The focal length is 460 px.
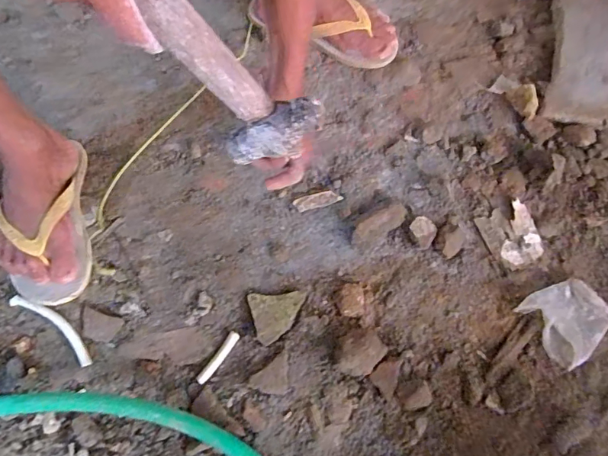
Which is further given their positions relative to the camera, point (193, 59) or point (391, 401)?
point (391, 401)

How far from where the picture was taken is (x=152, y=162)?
2.066 feet

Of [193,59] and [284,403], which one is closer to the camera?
[193,59]

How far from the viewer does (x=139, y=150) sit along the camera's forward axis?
637mm

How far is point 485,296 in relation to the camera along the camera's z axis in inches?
22.26

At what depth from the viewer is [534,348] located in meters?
0.535

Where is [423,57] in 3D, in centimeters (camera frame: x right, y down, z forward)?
(18.1, -25.9, 70.7)

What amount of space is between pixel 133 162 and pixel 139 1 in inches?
14.77

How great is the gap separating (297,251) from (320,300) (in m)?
0.069

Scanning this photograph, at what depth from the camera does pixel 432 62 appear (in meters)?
0.701

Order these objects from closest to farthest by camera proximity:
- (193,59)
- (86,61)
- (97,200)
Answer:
(193,59)
(97,200)
(86,61)

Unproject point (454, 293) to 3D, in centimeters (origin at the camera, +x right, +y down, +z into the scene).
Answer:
(18.1, 8.0, 56.3)

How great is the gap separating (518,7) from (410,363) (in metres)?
0.612

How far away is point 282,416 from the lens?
498 millimetres

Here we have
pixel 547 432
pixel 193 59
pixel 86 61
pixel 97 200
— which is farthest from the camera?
pixel 86 61

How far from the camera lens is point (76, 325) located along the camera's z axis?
530 mm

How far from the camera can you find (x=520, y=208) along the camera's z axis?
1.961 ft

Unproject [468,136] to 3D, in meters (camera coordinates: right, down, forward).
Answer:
(0.232, -0.128, 0.658)

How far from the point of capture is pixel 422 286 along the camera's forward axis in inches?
22.32

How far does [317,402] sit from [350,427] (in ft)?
0.144

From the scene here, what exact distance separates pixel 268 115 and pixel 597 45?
629 mm

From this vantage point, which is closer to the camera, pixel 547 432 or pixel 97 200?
pixel 547 432

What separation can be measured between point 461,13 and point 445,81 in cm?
18.3
